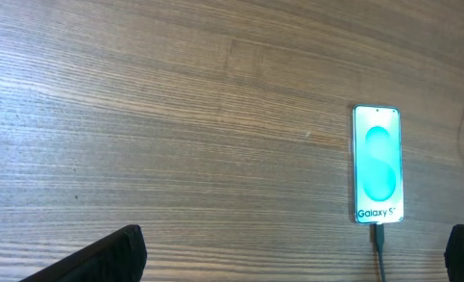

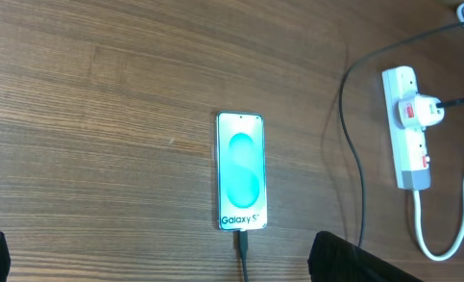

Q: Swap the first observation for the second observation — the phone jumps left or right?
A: Left
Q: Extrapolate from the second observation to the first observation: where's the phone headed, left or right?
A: Right
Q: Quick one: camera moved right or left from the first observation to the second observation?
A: Right
